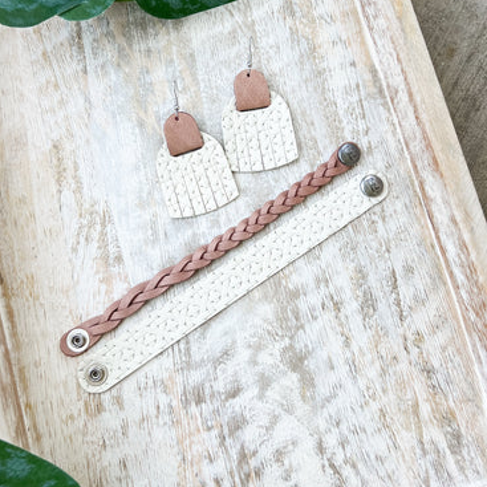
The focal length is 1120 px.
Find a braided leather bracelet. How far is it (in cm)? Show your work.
Position in the image: (208, 251)
Edge pixels: (63, 352), (360, 150)
Span in the image = sqrt((360 - 63)^2 + (352 - 150)^2) = 359 px
Real span ≈ 21.4 cm
Depth = focal length * real span / span in the image = 1120 * 21.4 / 359 = 66.8 cm
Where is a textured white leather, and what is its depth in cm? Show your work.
Position in the image: (224, 281)
Edge pixels: (78, 380), (384, 178)
Span in the image = sqrt((384 - 78)^2 + (380 - 178)^2) = 367 px
Real span ≈ 21.7 cm
Depth = focal length * real span / span in the image = 1120 * 21.7 / 367 = 66.2 cm
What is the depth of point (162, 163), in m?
0.677
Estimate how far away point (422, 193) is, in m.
0.662
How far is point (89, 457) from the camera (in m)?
0.646
